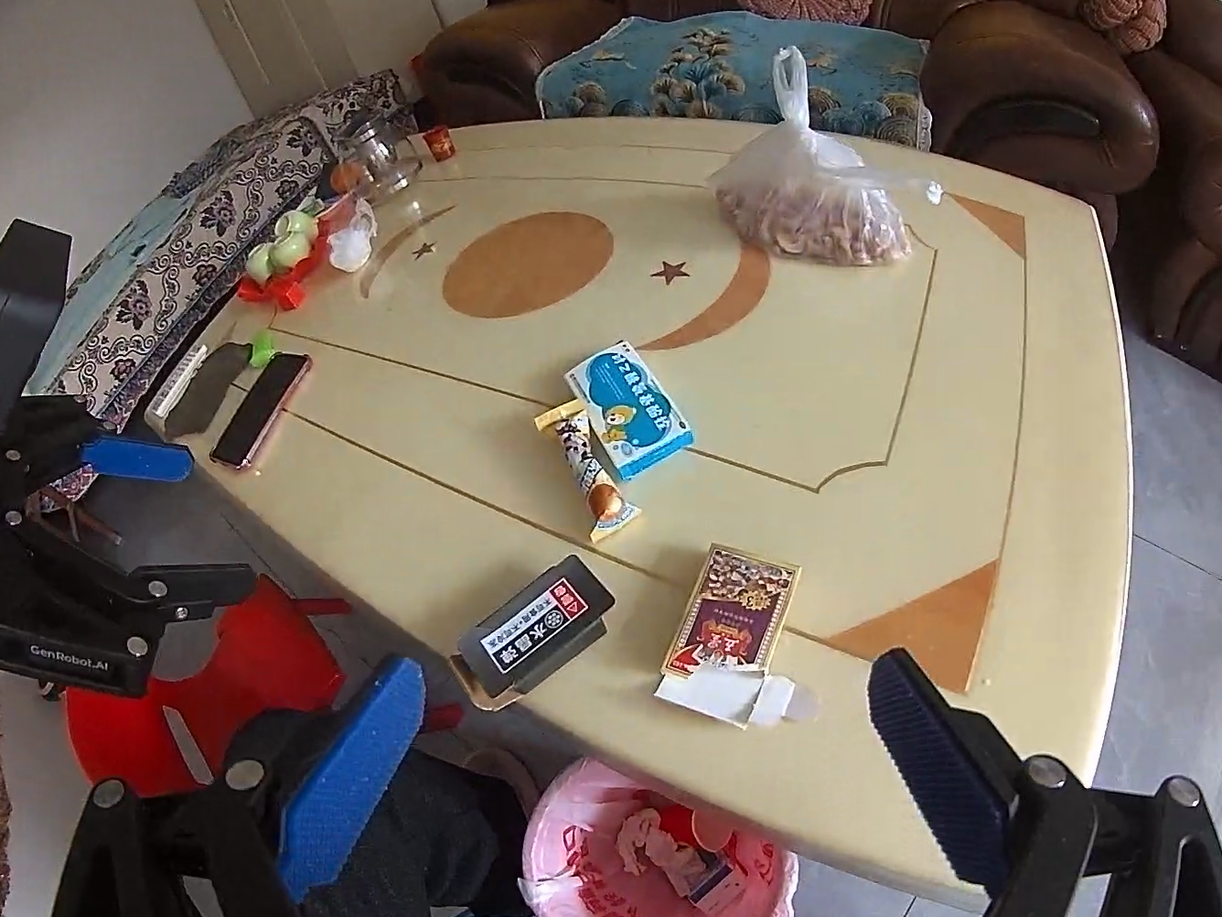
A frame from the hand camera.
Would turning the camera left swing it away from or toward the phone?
toward
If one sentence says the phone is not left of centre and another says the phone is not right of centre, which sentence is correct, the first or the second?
the second
